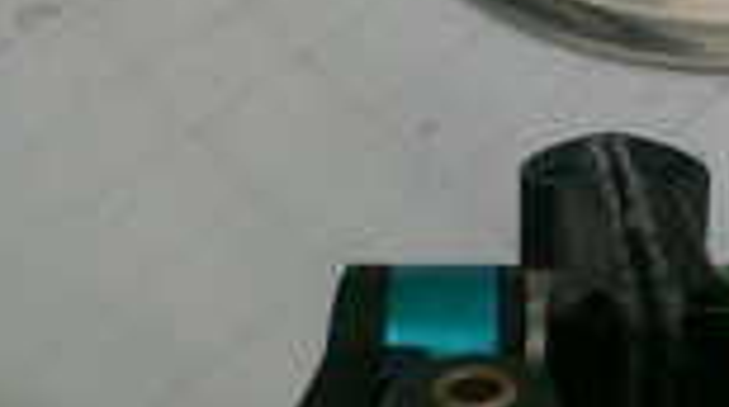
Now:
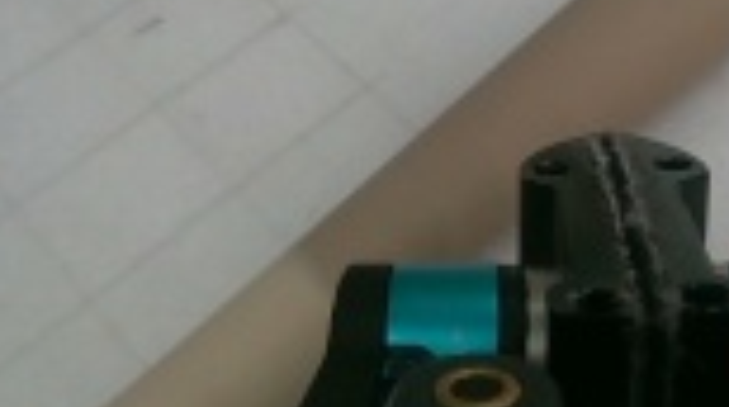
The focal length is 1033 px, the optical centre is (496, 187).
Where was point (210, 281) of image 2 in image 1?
out of view
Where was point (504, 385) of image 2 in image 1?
on the gripper
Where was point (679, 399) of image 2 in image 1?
on the gripper
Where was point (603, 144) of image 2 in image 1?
on the gripper
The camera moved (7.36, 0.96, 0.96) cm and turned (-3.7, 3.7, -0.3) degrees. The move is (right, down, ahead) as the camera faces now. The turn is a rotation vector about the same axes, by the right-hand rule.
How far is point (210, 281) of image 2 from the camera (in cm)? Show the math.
Same point in image 1: out of view, so can't triangulate
Estimated depth ~ 13.4 cm
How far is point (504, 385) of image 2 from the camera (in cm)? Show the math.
Same point in image 1: it moves with the camera, so can't triangulate
Estimated depth ~ 6.7 cm
